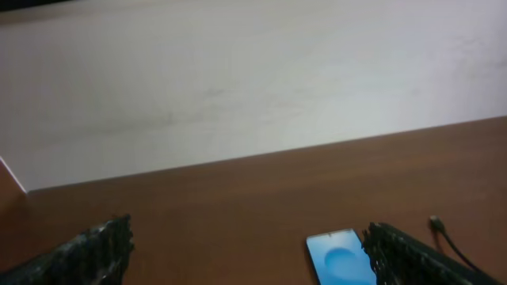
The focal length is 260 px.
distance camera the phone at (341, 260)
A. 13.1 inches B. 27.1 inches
A
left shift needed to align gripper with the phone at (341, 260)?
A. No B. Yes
A
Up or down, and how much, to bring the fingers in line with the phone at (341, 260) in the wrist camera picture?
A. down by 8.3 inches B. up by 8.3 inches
A
